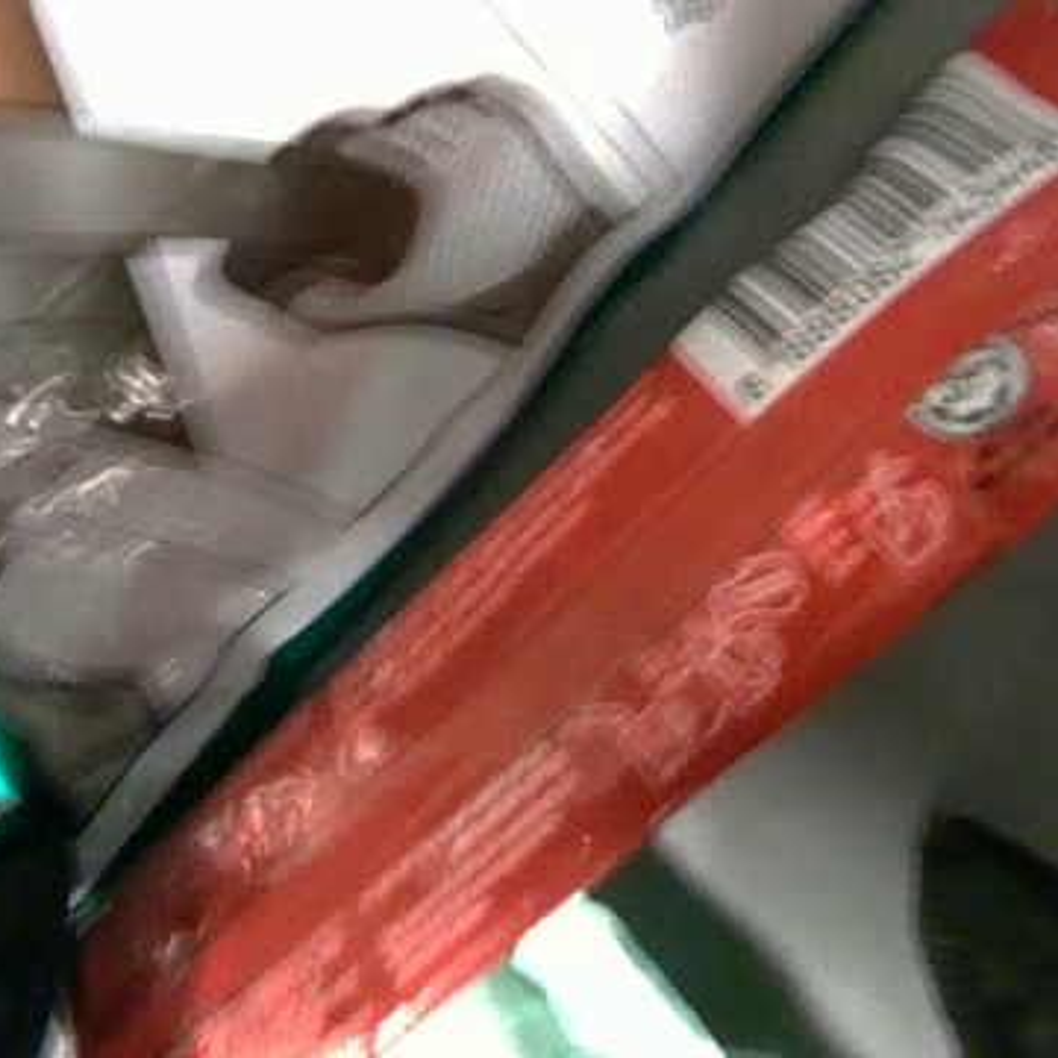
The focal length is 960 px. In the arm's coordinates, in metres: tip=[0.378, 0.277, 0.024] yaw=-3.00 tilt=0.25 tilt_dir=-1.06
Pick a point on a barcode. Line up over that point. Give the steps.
Barcode: at (980, 145)
Spot straight below the gripper: (496, 867)
Error right in the image: about 0.036 m
Error up in the image: about 0.067 m
Image right, in the arm's axes = (cos(yaw), sin(yaw)) = (cos(-3.00), sin(-3.00)) = (-0.990, -0.141)
Image up, in the arm's axes = (-sin(yaw), cos(yaw)) = (0.141, -0.990)
Move = error right * image right + error up * image up = 0.036 * (-0.990, -0.141) + 0.067 * (0.141, -0.990) = (-0.026, -0.071) m
New position = tip + move = (0.378, 0.277) + (-0.026, -0.071) = (0.352, 0.206) m
Length of the move = sqrt((-0.026)^2 + (-0.071)^2) = 0.076 m
Lined up before moving (within 0.02 m)? 0.076 >= 0.02, so no
